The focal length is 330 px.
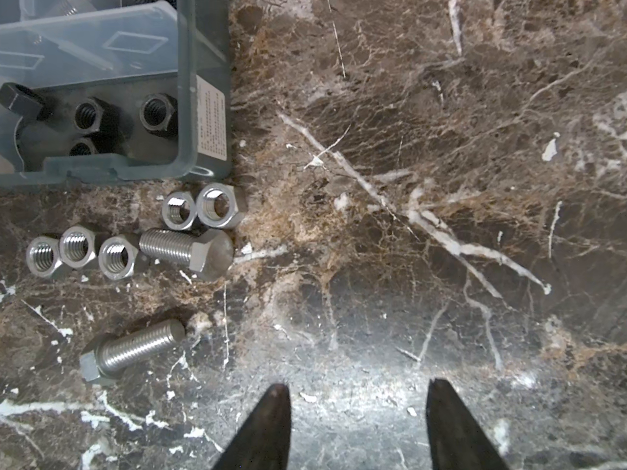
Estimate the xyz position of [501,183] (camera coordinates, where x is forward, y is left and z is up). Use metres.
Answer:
(0.160, -0.100, 0.026)

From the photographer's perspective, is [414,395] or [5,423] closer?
[414,395]

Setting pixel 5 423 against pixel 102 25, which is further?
pixel 5 423

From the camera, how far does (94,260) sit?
22.1 cm

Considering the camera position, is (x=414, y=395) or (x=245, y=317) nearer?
(x=414, y=395)

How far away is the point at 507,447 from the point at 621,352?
0.241 ft

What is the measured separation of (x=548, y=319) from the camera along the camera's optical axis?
0.156 metres

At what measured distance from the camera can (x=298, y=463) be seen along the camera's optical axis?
197 millimetres

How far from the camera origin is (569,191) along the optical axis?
5.94 inches

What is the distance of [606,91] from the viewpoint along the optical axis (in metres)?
0.144

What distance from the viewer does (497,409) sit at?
0.165 metres

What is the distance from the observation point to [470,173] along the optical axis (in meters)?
0.164

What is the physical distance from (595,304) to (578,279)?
0.014 m

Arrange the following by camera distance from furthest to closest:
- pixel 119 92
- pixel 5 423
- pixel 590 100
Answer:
pixel 5 423 → pixel 119 92 → pixel 590 100

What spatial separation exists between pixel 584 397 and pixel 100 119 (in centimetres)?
30.1

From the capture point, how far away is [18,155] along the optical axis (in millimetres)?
237

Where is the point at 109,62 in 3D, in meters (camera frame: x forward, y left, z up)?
(0.197, 0.112, 0.091)

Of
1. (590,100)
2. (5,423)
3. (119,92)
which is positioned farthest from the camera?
(5,423)

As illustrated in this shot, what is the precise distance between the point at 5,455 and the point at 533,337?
1.096 feet

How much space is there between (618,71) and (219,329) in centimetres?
25.4

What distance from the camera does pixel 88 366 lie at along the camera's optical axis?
0.204 metres

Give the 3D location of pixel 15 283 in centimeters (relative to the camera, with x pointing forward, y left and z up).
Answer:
(24.9, 19.2, -2.8)

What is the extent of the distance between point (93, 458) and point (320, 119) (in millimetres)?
240
